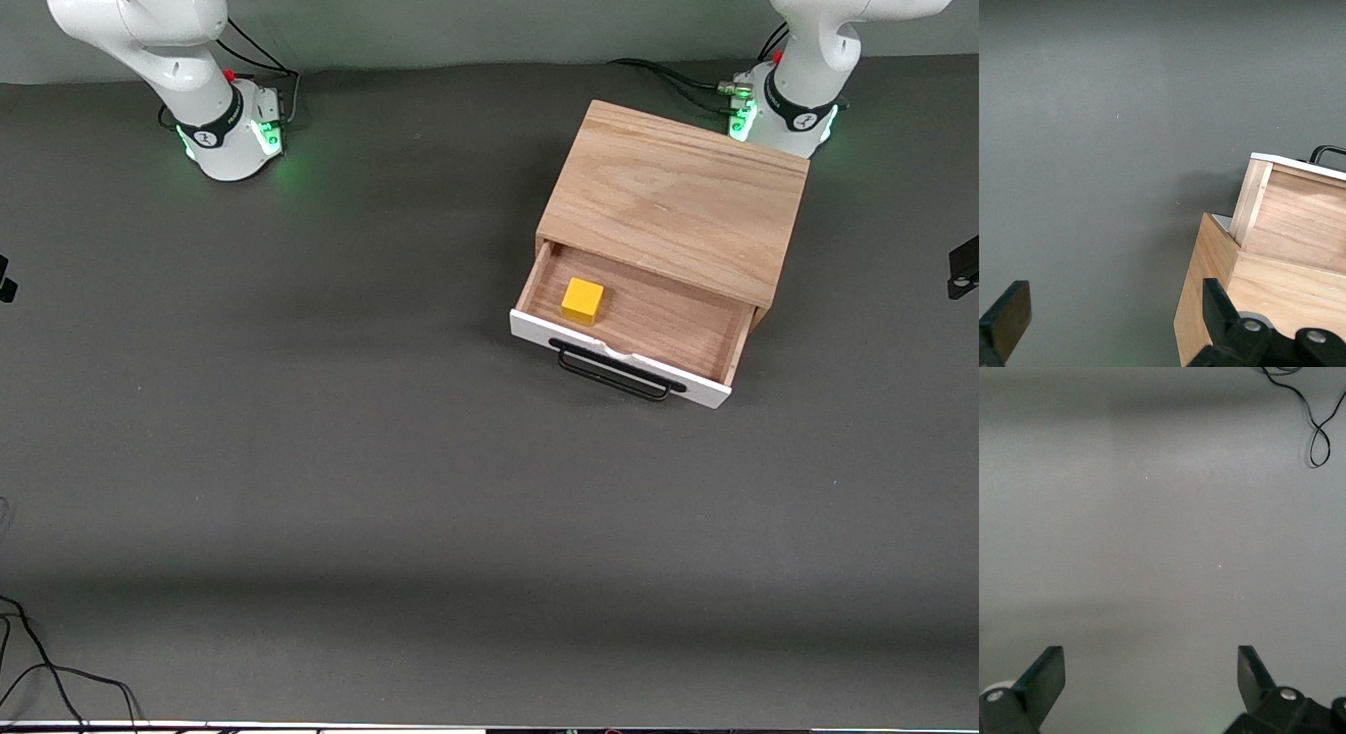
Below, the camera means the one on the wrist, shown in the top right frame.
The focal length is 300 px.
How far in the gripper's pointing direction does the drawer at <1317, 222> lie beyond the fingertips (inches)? 12.0 inches
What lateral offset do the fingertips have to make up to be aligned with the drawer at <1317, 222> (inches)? right 11.8 inches
